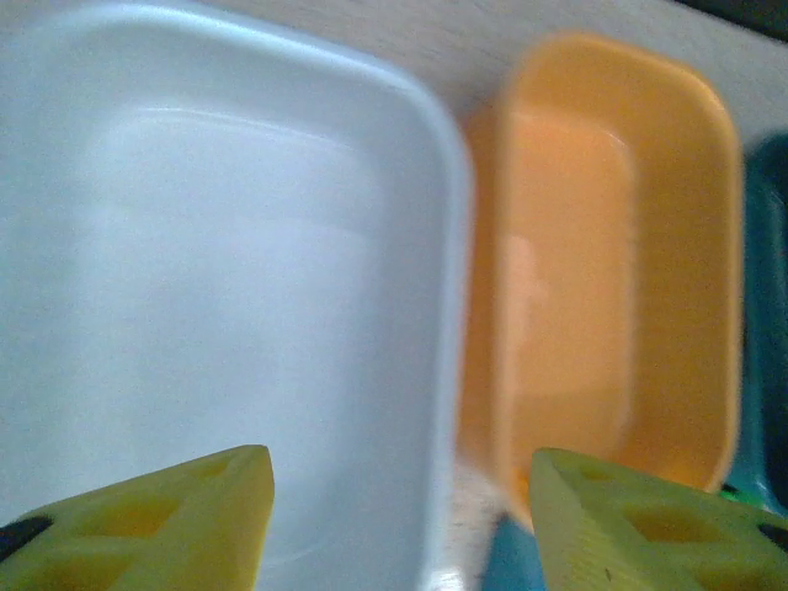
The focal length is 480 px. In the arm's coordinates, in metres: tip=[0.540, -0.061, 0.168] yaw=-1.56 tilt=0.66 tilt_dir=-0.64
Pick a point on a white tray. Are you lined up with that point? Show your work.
White tray: at (248, 246)
Where the gripper would land if it went straight down: (269, 376)
Offset right in the picture ≈ -0.011 m
Offset up in the picture ≈ 0.062 m
Picture right, in the arm's axes = (cos(yaw), sin(yaw)) = (cos(-1.56), sin(-1.56)) = (0.011, -1.000)
Picture up, in the arm's axes = (-sin(yaw), cos(yaw)) = (1.000, 0.011)
Move = offset right × picture right + offset up × picture up = -0.011 × (0.011, -1.000) + 0.062 × (1.000, 0.011) = (0.062, 0.012) m
Goal = tip + move = (0.540, -0.061) + (0.062, 0.012) = (0.602, -0.049) m
Distance to move = √(0.062² + 0.012²) = 0.063 m
Lined up (within 0.02 m)? 0.063 ≥ 0.02, so no
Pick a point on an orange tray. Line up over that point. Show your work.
Orange tray: at (603, 283)
Where the gripper would land if it went straight down: (269, 376)
Offset right in the picture ≈ 0.212 m
Offset up in the picture ≈ 0.050 m
Picture right, in the arm's axes = (cos(yaw), sin(yaw)) = (cos(-1.56), sin(-1.56)) = (0.011, -1.000)
Picture up, in the arm's axes = (-sin(yaw), cos(yaw)) = (1.000, 0.011)
Move = offset right × picture right + offset up × picture up = 0.212 × (0.011, -1.000) + 0.050 × (1.000, 0.011) = (0.052, -0.211) m
Goal = tip + move = (0.540, -0.061) + (0.052, -0.211) = (0.592, -0.272) m
Distance to move = √(0.052² + (-0.211)²) = 0.217 m
Lined up to begin with (within 0.02 m)? 0.217 ≥ 0.02, so no
